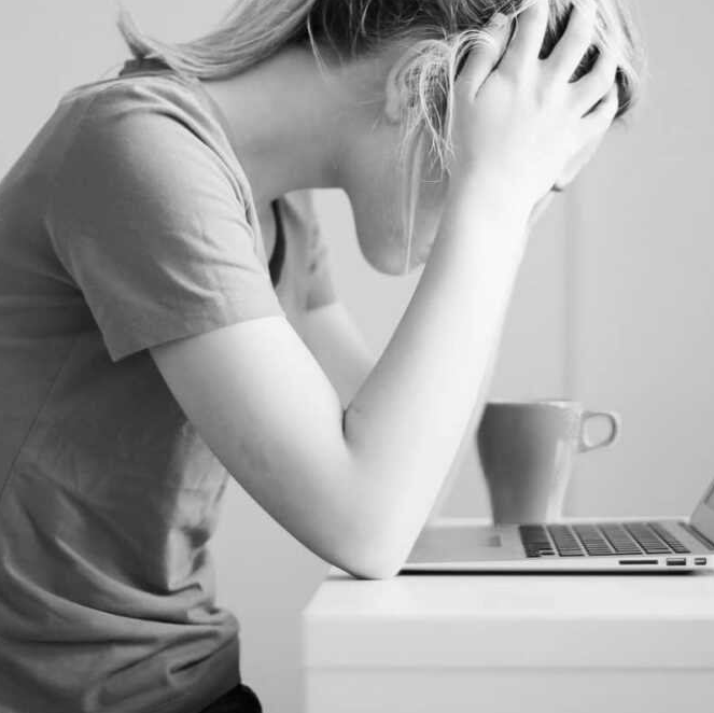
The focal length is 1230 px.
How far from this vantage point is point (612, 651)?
0.59 meters

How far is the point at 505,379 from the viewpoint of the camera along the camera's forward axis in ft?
6.06

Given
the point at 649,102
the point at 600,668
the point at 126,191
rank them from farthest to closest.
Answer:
the point at 649,102, the point at 126,191, the point at 600,668

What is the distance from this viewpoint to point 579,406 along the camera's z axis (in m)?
1.02

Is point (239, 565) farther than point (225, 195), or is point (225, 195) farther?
point (239, 565)

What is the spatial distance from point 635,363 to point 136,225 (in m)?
1.23

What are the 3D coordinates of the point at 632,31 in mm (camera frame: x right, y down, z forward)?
(206, -243, 905)

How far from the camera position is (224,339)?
0.71m

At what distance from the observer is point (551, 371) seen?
1.85 meters

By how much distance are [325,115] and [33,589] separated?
0.40 meters

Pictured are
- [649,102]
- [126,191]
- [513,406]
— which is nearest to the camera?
[126,191]

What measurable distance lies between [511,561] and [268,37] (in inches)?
16.4

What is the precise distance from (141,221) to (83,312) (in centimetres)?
11

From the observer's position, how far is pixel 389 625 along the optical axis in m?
0.60

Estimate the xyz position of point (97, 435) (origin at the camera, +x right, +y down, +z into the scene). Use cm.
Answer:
(-17, 5, 82)

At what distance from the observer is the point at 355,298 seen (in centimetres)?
187

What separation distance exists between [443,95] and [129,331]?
28 centimetres

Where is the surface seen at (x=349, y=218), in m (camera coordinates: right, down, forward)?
(-0.01, -0.21, 1.88)

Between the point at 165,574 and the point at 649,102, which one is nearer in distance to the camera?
the point at 165,574

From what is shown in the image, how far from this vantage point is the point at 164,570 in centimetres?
84

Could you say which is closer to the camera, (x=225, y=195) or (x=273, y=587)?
(x=225, y=195)

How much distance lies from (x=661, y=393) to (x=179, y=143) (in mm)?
1232

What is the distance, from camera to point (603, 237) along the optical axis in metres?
1.84
